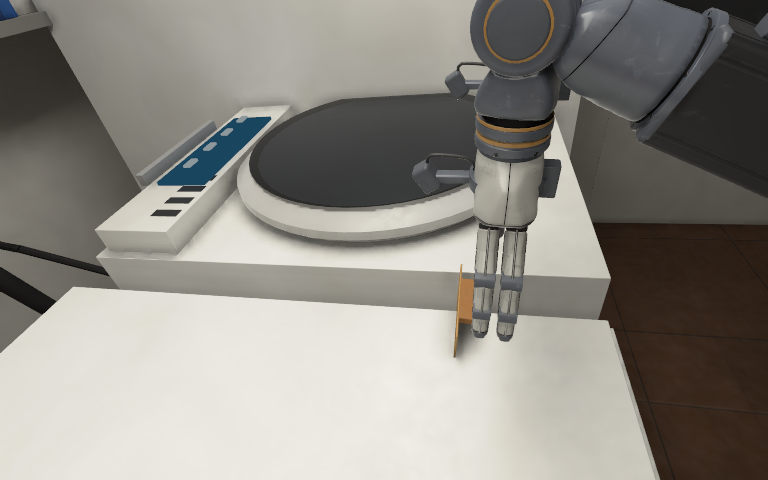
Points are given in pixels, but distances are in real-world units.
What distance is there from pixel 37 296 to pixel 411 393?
4.795ft

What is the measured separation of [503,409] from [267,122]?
3.464 feet

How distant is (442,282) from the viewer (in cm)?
72.4

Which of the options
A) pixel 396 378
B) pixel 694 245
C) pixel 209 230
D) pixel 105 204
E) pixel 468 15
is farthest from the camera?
pixel 694 245

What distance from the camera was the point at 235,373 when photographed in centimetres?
60.2

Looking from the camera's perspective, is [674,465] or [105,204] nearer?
[674,465]

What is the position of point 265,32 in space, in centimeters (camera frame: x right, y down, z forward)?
(-35.9, -62.9, 121.0)

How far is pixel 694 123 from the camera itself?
0.24 meters

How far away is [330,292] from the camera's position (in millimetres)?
801

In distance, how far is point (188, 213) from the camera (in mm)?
874

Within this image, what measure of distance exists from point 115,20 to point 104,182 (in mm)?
988

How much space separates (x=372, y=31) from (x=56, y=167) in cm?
156.7

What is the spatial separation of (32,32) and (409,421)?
2176mm

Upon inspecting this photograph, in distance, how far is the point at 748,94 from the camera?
0.22m

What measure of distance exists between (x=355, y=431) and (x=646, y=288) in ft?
6.42

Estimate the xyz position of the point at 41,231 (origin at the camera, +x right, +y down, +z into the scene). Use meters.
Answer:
(-1.467, -0.036, 1.710)

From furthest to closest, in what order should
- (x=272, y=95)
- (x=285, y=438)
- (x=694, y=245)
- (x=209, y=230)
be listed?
1. (x=694, y=245)
2. (x=272, y=95)
3. (x=209, y=230)
4. (x=285, y=438)

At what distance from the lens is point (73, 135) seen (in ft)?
6.02

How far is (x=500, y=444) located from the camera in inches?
18.74

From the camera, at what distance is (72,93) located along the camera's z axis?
182.6 centimetres

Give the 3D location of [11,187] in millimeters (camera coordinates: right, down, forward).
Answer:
(-1489, -210, 1596)

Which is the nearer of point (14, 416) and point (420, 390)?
point (420, 390)

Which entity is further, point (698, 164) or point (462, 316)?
point (462, 316)
